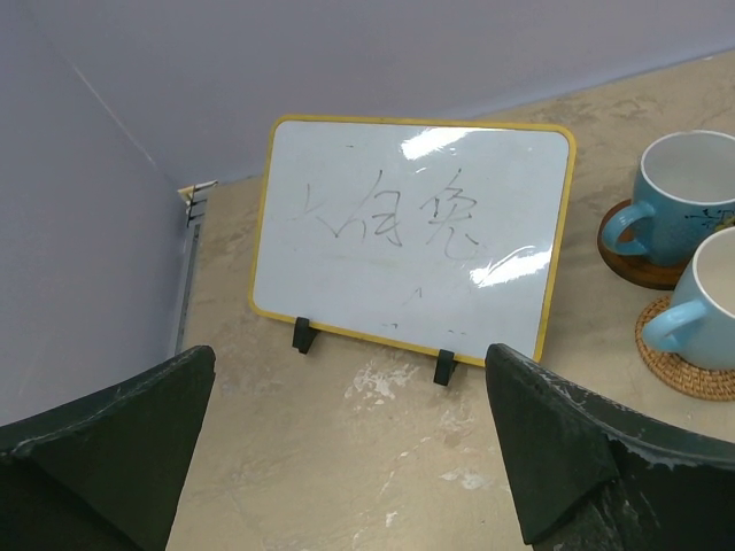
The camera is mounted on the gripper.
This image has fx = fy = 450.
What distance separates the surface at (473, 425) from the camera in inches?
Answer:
15.4
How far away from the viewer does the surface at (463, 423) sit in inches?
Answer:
15.5
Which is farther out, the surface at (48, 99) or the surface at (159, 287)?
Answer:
surface at (159, 287)
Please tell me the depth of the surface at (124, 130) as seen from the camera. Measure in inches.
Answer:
23.0
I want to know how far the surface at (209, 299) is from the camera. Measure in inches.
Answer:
21.4
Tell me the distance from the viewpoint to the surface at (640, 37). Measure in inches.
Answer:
22.2
